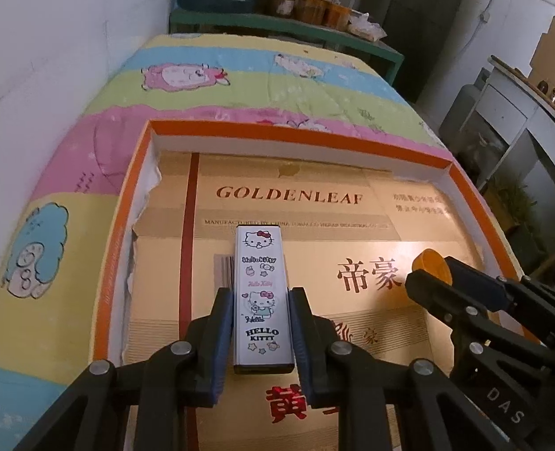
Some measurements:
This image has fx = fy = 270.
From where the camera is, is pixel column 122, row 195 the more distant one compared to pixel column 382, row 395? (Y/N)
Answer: Y.
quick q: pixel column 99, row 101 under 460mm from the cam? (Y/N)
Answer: Y.
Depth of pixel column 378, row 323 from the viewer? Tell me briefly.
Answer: Pixel column 378, row 323 sits 150mm from the camera.
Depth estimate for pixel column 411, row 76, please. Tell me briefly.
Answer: In camera coordinates, pixel column 411, row 76 has a depth of 1721mm.
